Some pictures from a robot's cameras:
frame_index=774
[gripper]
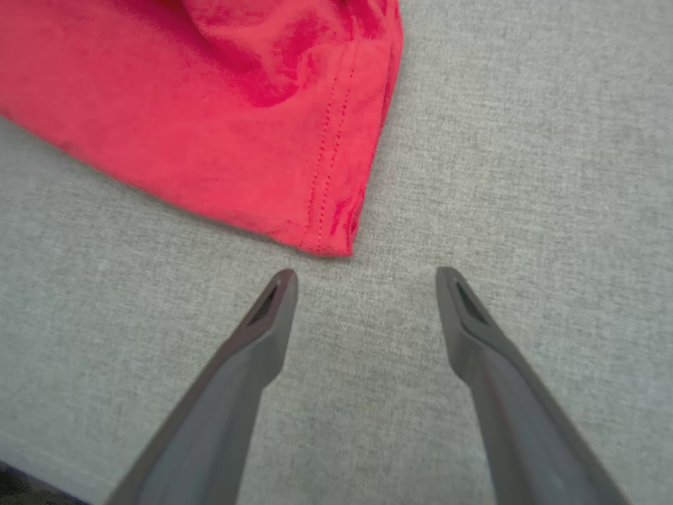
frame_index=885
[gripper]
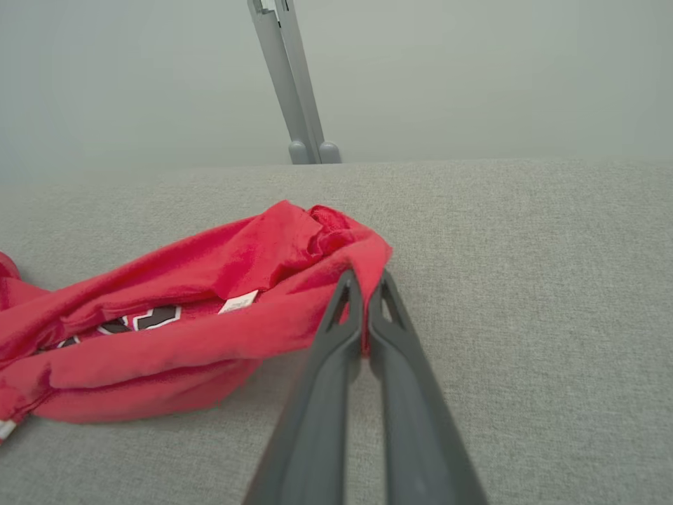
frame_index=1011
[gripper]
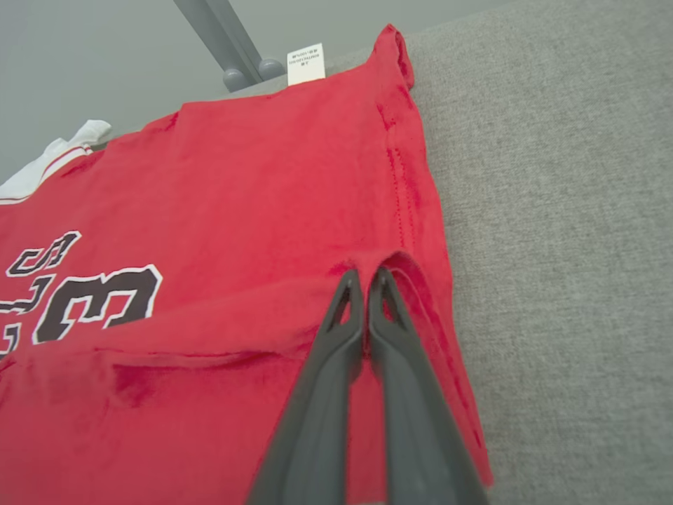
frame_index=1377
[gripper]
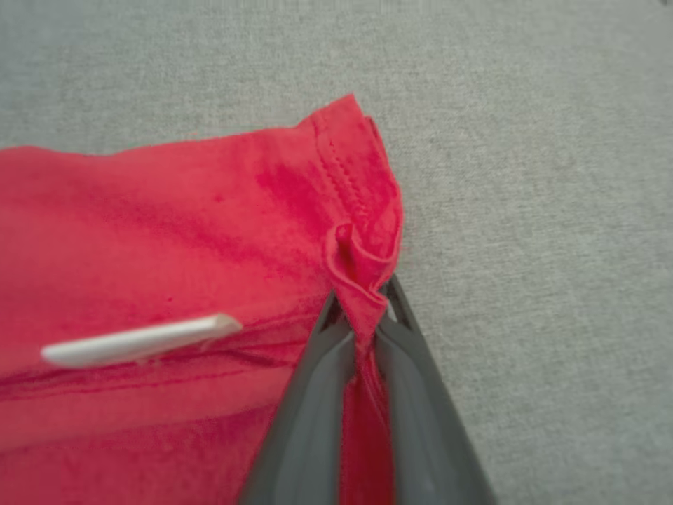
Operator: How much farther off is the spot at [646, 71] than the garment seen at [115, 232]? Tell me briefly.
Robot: About 5.4 centimeters further away.
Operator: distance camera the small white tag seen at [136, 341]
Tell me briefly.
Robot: It's 9.5 centimeters away.
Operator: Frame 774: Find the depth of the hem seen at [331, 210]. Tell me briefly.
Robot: The camera is 11.8 centimeters from the hem seen at [331, 210].
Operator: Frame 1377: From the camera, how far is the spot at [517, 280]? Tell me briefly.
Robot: It's roughly 11.3 centimeters from the lens.
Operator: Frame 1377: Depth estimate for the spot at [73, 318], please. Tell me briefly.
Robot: Around 9.9 centimeters.
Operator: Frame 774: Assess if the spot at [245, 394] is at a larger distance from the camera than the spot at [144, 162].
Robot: Nope.
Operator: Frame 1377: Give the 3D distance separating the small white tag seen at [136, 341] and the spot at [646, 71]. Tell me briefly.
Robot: Best guess: 25.0 centimeters.
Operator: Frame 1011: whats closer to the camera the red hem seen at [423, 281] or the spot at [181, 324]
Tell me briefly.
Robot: The closer one is the red hem seen at [423, 281].
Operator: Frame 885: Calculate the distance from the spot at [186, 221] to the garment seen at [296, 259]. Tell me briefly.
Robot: That's roughly 18.8 centimeters.
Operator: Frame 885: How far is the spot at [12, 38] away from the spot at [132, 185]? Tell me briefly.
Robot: Around 58.8 centimeters.
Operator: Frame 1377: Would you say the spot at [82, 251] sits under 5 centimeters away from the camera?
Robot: Nope.
